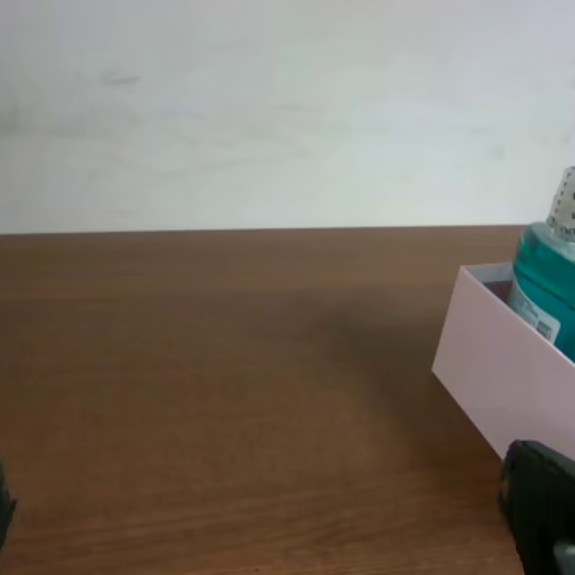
To get my fingers lined up with the box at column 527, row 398, which way and how far do I move sideways in cm? A rough figure will do. Reply in plain English.
Answer: Estimate: 16 cm to the right.
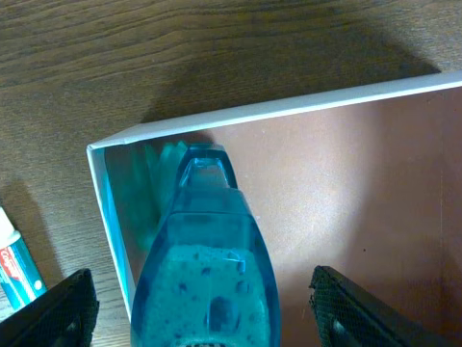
To get my fingers lined up with the bottle at column 5, row 249, which way and how far do I move sideways in cm? A rough figure will do. Reply in plain English.
Answer: Estimate: 12 cm to the left.
